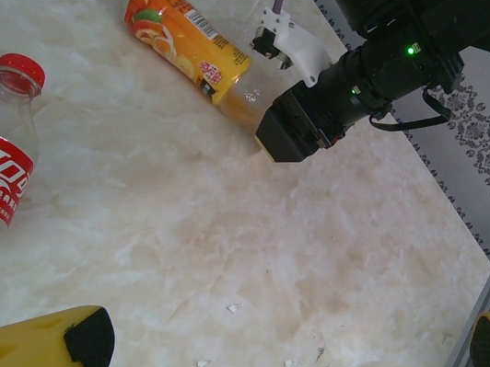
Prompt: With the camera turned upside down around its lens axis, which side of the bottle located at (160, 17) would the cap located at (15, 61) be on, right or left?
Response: right

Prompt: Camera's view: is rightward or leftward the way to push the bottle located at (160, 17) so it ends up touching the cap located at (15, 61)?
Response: leftward

